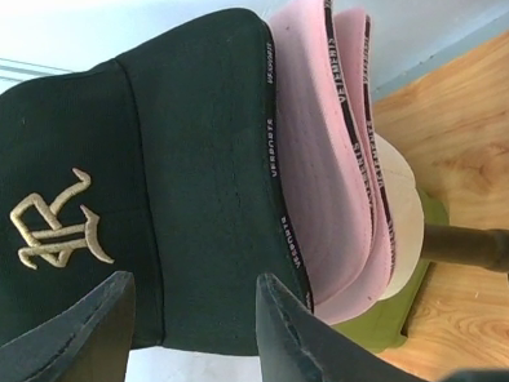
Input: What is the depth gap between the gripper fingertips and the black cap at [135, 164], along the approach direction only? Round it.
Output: about 8 centimetres
